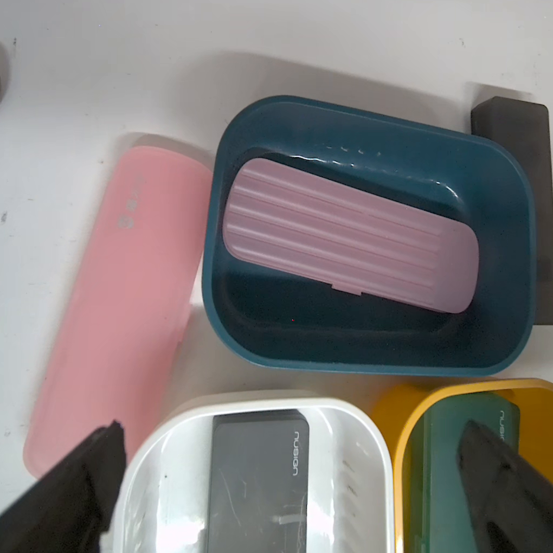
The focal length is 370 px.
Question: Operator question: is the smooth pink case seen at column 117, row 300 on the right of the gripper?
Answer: No

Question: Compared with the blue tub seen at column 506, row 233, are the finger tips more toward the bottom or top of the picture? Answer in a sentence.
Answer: The finger tips are nearer the bottom of the picture than the blue tub seen at column 506, row 233.

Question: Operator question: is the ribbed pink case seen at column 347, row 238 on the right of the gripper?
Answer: Yes

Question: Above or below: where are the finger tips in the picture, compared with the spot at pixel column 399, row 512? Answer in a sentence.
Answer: In the picture, the finger tips are above the spot at pixel column 399, row 512.

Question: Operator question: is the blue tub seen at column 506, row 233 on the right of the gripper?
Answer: Yes

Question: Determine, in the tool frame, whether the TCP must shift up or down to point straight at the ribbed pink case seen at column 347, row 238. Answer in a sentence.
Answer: In the gripper's frame, pointing straight at the ribbed pink case seen at column 347, row 238 requires the gripper to move down.

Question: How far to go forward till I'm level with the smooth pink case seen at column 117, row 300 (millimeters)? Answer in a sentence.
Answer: Along where the gripper points, the separation between its tips and the smooth pink case seen at column 117, row 300 is 144 millimeters.

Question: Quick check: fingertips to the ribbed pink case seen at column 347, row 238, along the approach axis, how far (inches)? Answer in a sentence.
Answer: The gripper's remaining advance to be level with the ribbed pink case seen at column 347, row 238 is 7.4 inches.

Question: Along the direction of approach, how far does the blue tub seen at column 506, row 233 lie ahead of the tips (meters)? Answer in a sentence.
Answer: Counting only the direction the gripper points, the blue tub seen at column 506, row 233 is ahead of the jaw tips by 0.201 meters.

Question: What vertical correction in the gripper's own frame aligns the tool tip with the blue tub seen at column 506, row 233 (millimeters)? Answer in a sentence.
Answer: In the gripper's own frame, the vertical correction needed to align with the blue tub seen at column 506, row 233 is 44 millimeters down.

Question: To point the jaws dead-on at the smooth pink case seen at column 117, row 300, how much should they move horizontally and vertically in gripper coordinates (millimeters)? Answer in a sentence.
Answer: In gripper coordinates, pointing the fingers straight at the smooth pink case seen at column 117, row 300 calls for a shift of 121 millimeters left and 64 millimeters down.

